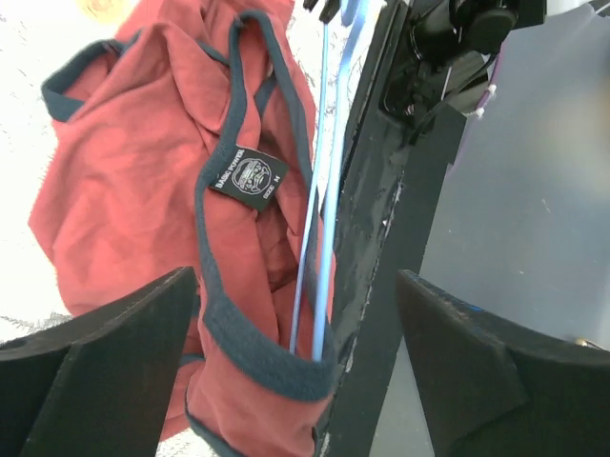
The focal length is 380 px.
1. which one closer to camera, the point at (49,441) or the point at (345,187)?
Between the point at (49,441) and the point at (345,187), the one more in the foreground is the point at (49,441).
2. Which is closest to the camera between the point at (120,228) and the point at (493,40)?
Between the point at (120,228) and the point at (493,40), the one closer to the camera is the point at (120,228).
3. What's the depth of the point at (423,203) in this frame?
The range from the camera to the point at (423,203) is 41.5cm.
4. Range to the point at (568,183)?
The photo places the point at (568,183) at a depth of 51.8cm.
